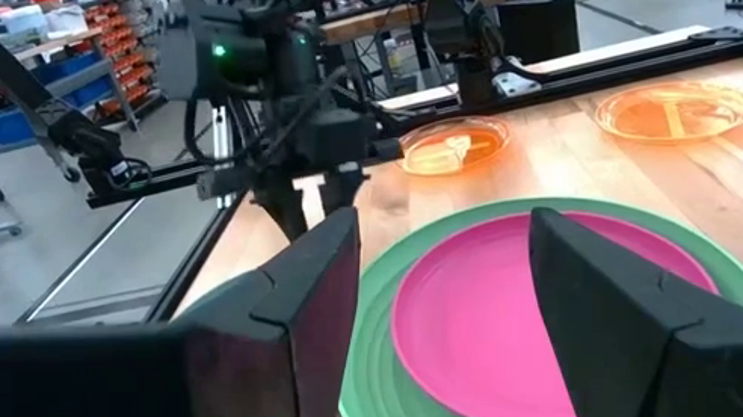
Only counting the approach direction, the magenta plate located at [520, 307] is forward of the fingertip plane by 17.1 centimetres.
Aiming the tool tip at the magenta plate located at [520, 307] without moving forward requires 7.1 centimetres right and 15.2 centimetres down.
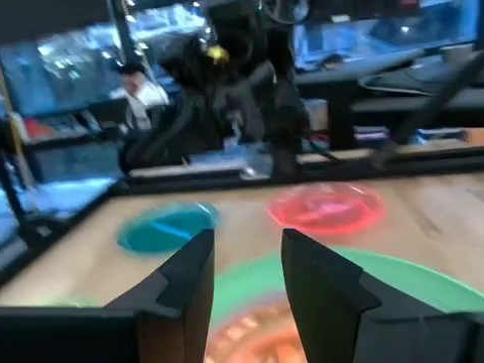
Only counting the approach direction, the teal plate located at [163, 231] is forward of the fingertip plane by 34.8 centimetres.
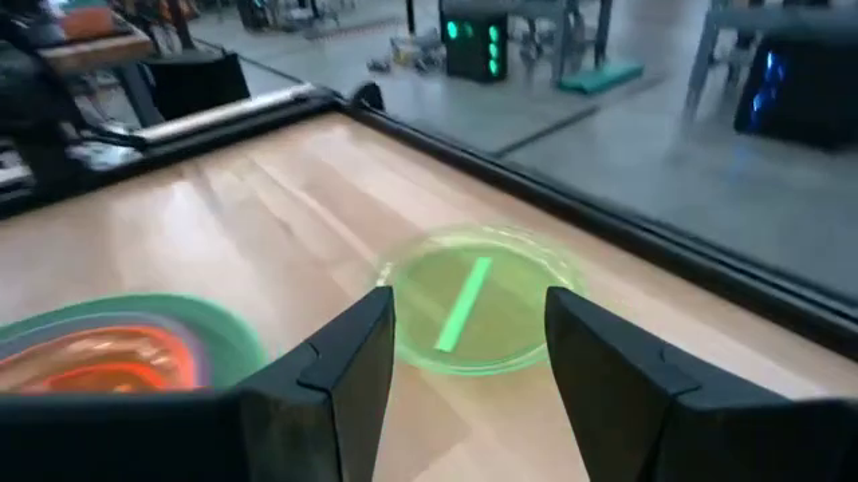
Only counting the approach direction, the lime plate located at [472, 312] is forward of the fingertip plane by 17.5 centimetres.
